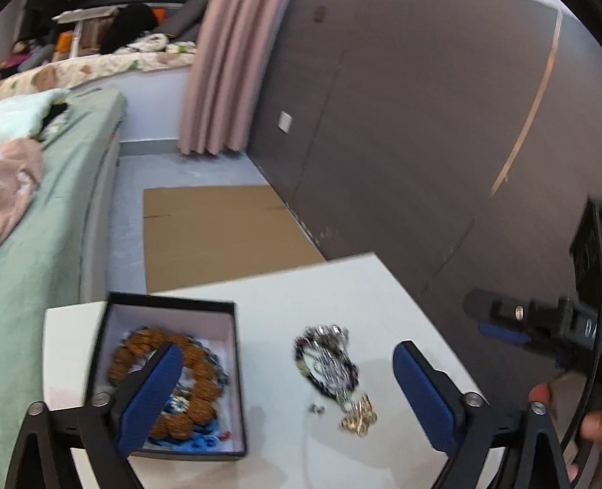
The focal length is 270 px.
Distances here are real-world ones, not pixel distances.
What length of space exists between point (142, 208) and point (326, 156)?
0.814 metres

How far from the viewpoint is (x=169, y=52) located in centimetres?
106.6

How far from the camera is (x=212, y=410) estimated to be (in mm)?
152

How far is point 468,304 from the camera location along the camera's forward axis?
0.461 ft

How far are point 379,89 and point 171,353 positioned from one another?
93.3 cm

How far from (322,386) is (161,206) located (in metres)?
1.096

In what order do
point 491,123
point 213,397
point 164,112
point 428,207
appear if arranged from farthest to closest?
point 164,112 → point 428,207 → point 491,123 → point 213,397

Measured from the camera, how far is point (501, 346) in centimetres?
49.0

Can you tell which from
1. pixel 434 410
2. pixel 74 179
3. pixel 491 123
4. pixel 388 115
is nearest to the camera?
pixel 434 410

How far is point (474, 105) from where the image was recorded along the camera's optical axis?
507 mm

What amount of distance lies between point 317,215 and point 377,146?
41.0 centimetres

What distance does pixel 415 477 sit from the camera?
0.530 feet

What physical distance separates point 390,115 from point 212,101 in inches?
39.82

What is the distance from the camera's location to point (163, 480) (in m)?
0.114

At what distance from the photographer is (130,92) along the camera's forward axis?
109.8 cm

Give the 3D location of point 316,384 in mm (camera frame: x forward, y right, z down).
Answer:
(222, 15, 129)

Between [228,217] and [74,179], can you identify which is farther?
[228,217]

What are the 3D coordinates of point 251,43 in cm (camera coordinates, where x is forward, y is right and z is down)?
(116.1, -25.4, -113.7)

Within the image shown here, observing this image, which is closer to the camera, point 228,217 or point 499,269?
point 499,269

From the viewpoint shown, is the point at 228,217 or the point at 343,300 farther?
the point at 228,217

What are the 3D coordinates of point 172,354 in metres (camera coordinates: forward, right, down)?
(0.088, -0.050, 0.042)

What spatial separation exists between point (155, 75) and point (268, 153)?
83.6cm

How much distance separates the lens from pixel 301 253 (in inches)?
42.62
